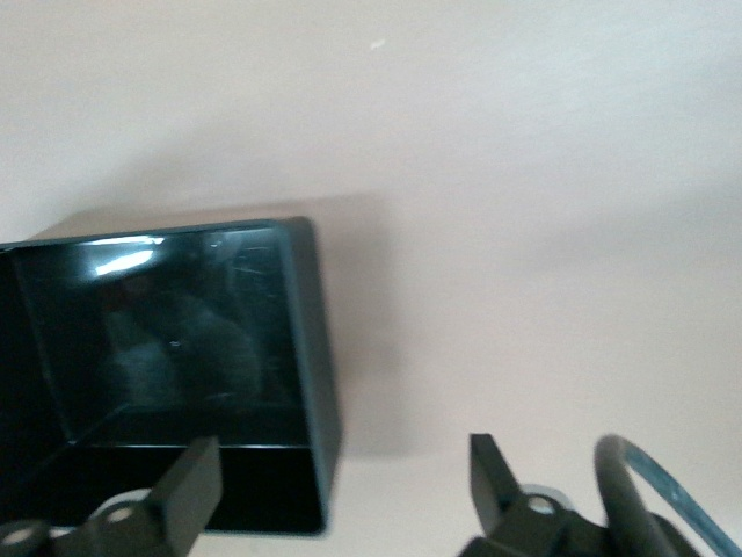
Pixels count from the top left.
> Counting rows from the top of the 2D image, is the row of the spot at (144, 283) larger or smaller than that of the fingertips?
Smaller
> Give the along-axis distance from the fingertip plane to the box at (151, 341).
~245 millimetres
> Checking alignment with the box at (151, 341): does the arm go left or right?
Left
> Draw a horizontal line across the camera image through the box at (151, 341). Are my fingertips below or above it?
Below
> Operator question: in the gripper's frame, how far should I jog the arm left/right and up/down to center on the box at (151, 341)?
Left: 191 millimetres, down: 25 millimetres
